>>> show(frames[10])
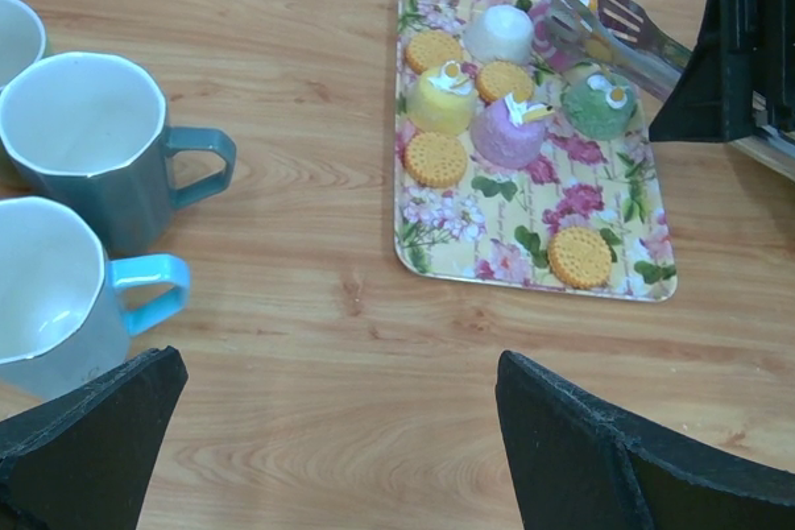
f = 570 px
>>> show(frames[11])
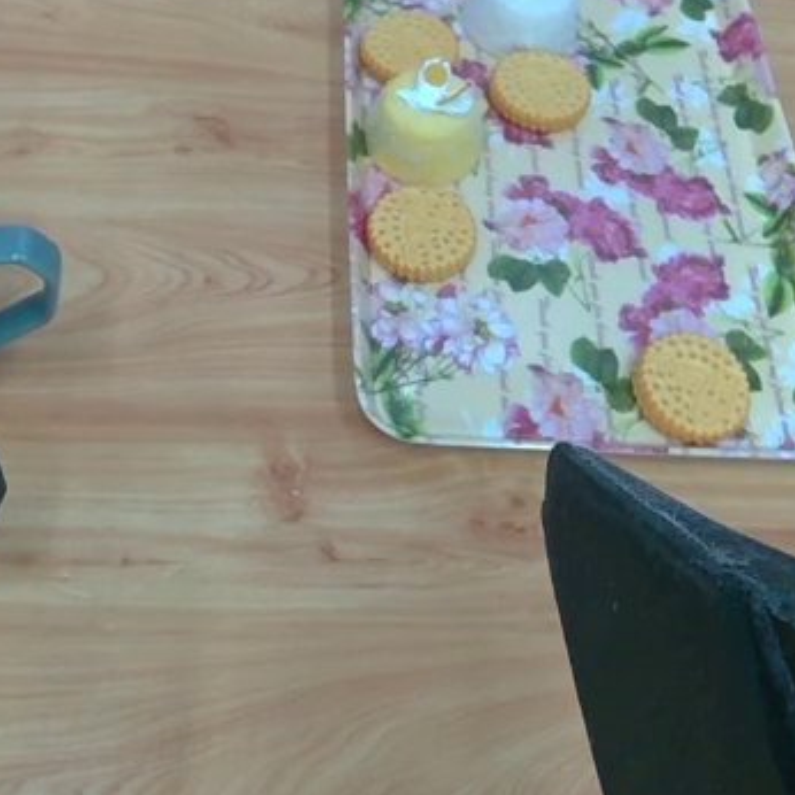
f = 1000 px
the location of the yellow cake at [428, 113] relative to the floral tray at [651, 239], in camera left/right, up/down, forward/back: 0.104 m to the left, 0.055 m up and 0.011 m back
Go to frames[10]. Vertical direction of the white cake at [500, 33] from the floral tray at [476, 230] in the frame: up
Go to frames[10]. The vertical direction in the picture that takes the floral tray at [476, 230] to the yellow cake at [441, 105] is up.
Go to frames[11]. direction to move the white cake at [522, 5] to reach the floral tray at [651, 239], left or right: right
